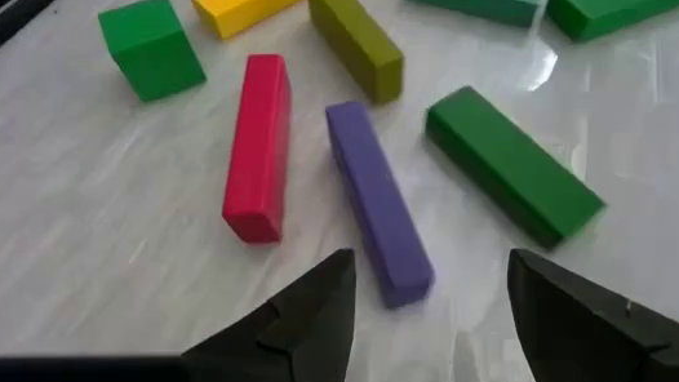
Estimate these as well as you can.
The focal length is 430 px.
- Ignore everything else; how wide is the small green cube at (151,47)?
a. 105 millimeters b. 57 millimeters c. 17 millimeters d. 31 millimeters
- d. 31 millimeters
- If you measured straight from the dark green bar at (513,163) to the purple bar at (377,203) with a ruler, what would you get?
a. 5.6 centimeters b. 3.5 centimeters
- a. 5.6 centimeters
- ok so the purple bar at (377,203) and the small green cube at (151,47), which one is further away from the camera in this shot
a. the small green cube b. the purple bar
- a. the small green cube
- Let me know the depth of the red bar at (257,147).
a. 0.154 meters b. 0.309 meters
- a. 0.154 meters
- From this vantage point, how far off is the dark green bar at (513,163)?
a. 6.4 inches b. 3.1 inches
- a. 6.4 inches
